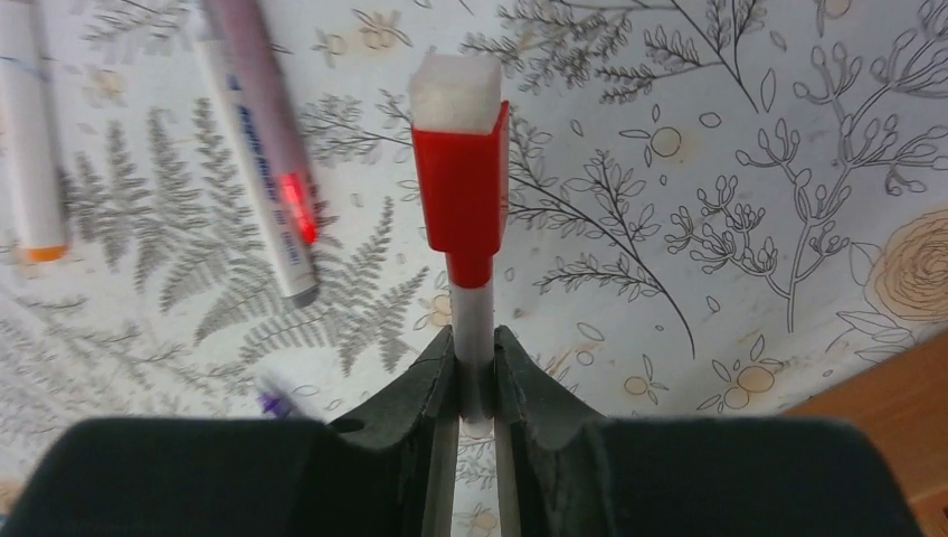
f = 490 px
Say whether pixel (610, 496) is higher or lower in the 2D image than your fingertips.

lower

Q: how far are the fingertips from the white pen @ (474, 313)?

0.048 m

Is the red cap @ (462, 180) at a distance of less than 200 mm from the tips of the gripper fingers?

yes

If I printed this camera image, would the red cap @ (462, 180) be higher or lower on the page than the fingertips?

higher

